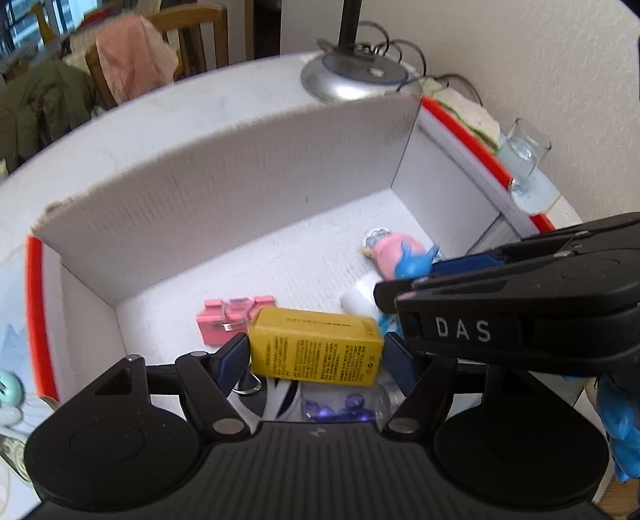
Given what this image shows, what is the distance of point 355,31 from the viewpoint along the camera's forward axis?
1.104 ft

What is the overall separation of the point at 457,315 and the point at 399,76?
0.397 metres

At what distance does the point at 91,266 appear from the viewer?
6.08 inches

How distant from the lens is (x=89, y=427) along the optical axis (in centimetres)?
4.8

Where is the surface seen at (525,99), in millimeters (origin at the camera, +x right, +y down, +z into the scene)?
(344, -275, 346)

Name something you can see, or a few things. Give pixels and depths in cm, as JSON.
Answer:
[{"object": "yellow carton", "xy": [316, 348], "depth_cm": 13.4}]

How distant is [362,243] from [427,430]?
19.7cm

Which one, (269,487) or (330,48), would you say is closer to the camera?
(269,487)

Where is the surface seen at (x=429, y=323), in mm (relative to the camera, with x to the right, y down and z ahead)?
(35, 18, 89)

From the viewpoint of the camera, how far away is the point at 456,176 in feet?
0.640

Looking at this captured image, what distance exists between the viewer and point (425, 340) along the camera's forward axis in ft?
0.301

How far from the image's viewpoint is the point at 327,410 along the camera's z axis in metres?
0.176

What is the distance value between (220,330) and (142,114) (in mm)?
336

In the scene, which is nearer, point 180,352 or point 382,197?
point 180,352

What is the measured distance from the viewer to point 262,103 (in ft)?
1.104

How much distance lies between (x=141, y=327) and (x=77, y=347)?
78mm

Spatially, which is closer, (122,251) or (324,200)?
(122,251)

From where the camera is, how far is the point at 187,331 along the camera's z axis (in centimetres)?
19.9
